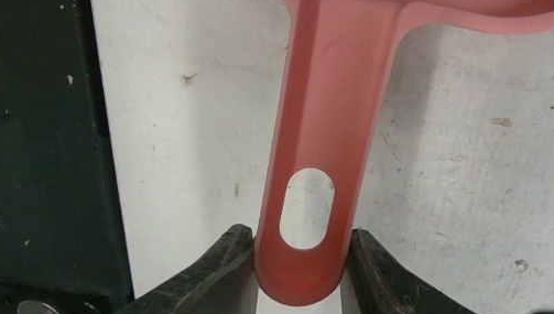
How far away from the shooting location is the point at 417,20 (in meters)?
0.116

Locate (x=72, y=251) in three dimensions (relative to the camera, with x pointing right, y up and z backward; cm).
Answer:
(-10.3, -4.8, -24.6)

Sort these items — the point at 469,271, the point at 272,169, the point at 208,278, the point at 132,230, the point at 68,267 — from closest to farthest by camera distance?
the point at 208,278
the point at 272,169
the point at 469,271
the point at 132,230
the point at 68,267

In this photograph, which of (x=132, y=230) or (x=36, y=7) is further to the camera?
(x=132, y=230)

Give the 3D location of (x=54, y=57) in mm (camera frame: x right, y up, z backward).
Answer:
(-89, 40, -200)

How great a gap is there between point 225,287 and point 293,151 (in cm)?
4.4

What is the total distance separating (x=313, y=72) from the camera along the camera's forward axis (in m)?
0.126

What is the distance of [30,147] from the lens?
222mm

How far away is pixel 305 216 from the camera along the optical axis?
0.660 ft

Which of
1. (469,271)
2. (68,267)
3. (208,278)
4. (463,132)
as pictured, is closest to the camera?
(208,278)

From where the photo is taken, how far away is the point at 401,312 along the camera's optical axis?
0.254 ft

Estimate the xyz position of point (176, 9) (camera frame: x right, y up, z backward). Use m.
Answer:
(-0.036, 0.053, -0.178)

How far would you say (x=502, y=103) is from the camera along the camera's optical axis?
0.161m

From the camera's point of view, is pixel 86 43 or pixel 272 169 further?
pixel 86 43

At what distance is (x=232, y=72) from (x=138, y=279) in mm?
123

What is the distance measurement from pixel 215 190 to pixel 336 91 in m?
0.097

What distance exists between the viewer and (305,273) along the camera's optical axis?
0.421ft

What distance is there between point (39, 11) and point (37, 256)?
0.417 ft

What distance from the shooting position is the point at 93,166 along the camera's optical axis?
0.219m

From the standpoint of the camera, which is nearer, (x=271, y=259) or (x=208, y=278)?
(x=208, y=278)

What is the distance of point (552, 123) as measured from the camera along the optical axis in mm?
159

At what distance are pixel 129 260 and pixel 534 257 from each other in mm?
185

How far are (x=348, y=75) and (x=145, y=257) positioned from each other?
0.154 meters
